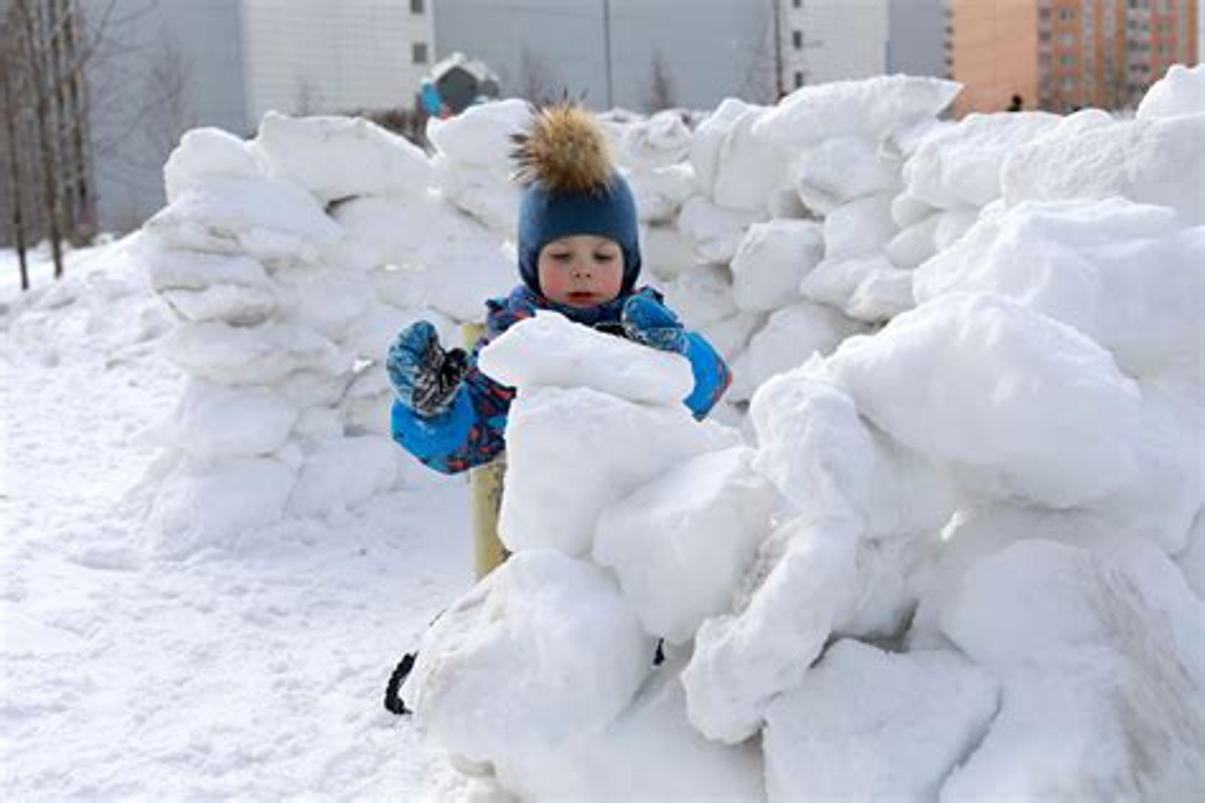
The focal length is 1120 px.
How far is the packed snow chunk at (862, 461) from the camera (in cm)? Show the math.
Endpoints: (771, 378), (935, 531)
Actual size ≈ 26.3 cm
Size in the image = √((935 - 771)² + (531 - 378)²) = 224 px
Distance from the camera = focal length · actual size / size in the image = 1120 · 26.3 / 224 = 131.5 cm
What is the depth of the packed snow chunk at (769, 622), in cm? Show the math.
Endpoints: (854, 526), (689, 721)
Actual size ≈ 27.9 cm
Size in the image = √((854 - 689)² + (721 - 526)²) = 255 px
Distance from the camera = focal length · actual size / size in the image = 1120 · 27.9 / 255 = 122.5 cm
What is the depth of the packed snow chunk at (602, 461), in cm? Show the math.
Endpoints: (506, 440), (737, 440)
Actual size ≈ 31.9 cm
Size in the image = 737 - 506 = 231 px
Distance from the camera = focal length · actual size / size in the image = 1120 · 31.9 / 231 = 154.7 cm
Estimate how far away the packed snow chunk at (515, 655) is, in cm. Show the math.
Endpoints: (434, 742), (622, 593)
Actual size ≈ 29.3 cm
Size in the image = √((622 - 434)² + (742 - 593)²) = 240 px
Distance from the camera = focal length · actual size / size in the image = 1120 · 29.3 / 240 = 136.7 cm
